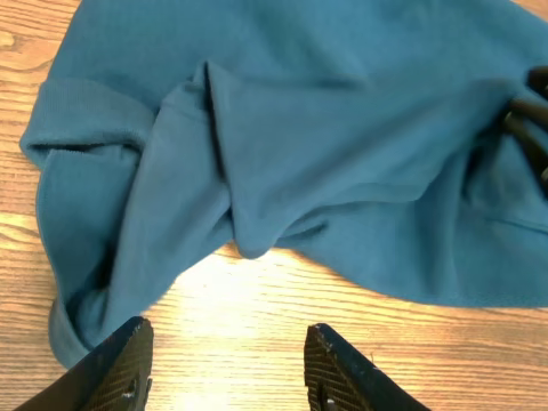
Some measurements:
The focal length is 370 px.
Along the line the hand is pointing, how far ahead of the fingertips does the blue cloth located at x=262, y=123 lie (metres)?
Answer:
0.199
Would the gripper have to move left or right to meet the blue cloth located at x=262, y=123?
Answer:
right
